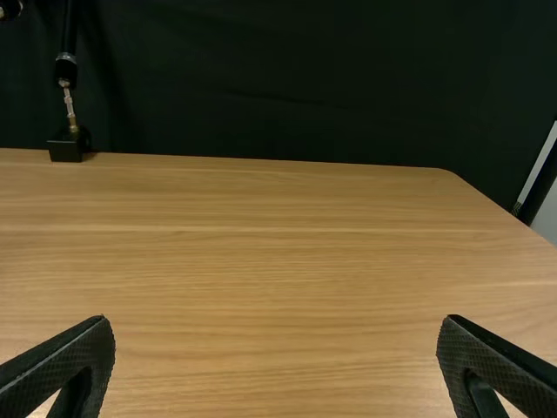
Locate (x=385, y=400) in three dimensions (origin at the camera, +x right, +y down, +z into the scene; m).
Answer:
(0.083, 0.141, 0.249)

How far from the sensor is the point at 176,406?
0.752ft

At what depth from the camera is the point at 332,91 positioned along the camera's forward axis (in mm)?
663

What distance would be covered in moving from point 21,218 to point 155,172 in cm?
19.0

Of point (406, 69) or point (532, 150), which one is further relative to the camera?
point (532, 150)

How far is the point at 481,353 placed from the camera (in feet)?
0.24

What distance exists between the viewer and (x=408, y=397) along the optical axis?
252mm

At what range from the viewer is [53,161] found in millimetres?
534

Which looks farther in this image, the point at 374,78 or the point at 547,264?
the point at 374,78

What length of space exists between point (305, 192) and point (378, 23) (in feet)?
1.16

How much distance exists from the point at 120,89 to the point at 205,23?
0.662ft

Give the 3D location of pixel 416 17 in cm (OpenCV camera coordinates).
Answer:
(26.1, -35.2, 61.0)

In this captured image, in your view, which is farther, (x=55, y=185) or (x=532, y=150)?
(x=532, y=150)

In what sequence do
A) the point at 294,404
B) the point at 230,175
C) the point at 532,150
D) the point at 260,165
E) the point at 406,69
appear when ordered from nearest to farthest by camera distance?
the point at 294,404 → the point at 230,175 → the point at 260,165 → the point at 406,69 → the point at 532,150

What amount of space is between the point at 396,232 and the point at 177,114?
46.7 centimetres

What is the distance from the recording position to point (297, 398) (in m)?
0.24

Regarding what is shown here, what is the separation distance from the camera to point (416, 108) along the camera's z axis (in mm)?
690

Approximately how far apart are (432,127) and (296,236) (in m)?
0.47

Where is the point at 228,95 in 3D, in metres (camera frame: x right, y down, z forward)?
(-0.086, -0.223, 0.654)

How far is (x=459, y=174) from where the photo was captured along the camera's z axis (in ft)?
2.53

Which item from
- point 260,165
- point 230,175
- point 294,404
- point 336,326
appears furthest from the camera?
point 260,165

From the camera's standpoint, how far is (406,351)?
0.946 feet

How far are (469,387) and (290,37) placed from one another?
64.1 cm
